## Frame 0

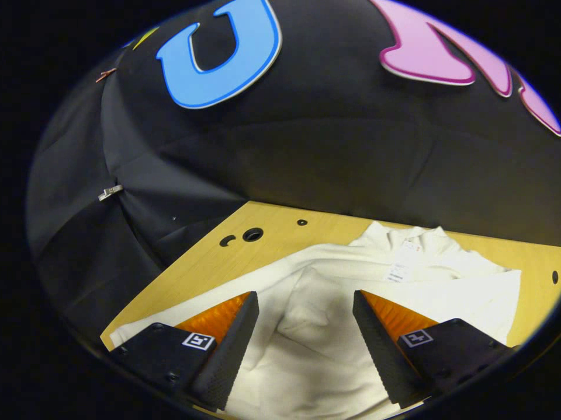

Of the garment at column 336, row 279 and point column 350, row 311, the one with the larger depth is the garment at column 336, row 279.
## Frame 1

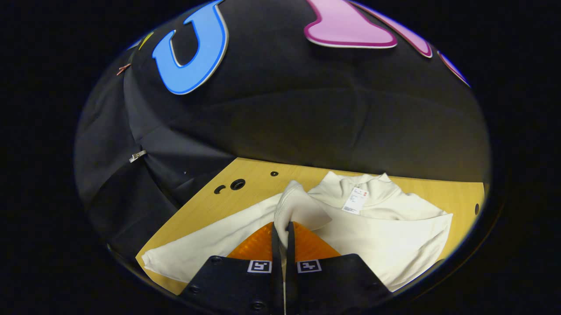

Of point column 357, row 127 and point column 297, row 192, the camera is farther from point column 357, row 127.
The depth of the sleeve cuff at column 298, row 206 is 155 mm.
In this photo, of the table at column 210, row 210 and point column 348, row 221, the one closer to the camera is point column 348, row 221.
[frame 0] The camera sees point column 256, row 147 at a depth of 342 mm.
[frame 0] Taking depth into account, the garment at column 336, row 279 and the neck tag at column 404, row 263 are 127 mm apart.
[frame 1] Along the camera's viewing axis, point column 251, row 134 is 351 mm out.
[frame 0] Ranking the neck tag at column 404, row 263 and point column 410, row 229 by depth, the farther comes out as point column 410, row 229.
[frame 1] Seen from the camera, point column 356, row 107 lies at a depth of 185 mm.
